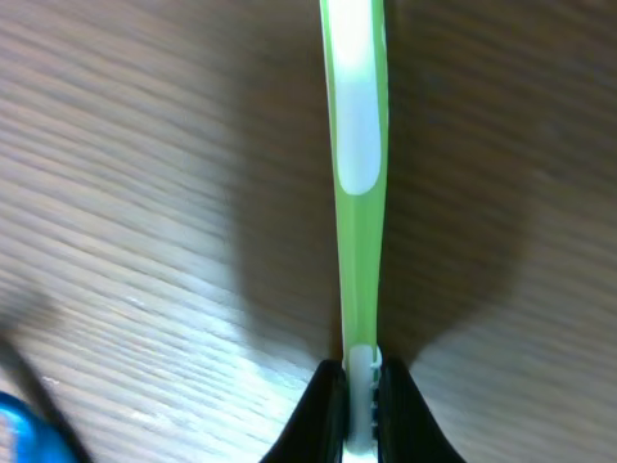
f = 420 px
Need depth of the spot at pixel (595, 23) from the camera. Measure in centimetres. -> 6.8
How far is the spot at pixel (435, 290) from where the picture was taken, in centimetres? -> 9.0
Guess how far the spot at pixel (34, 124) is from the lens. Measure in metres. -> 0.093
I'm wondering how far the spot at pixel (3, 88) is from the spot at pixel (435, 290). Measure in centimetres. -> 10.0
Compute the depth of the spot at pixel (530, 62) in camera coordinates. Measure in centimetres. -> 7.2
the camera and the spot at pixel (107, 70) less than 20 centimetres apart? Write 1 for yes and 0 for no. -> 1
